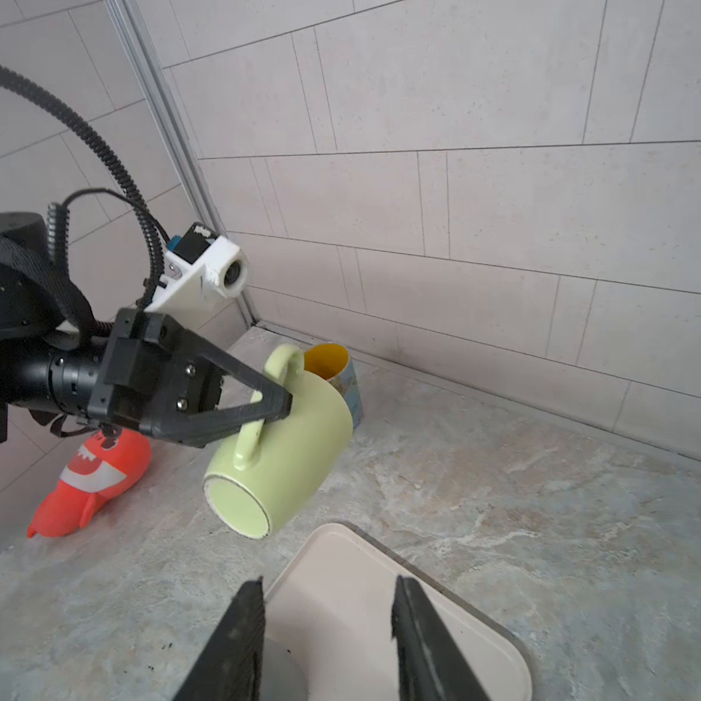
The distance from the fingertips to the handle at pixel x=281, y=358 is 0.187 m.
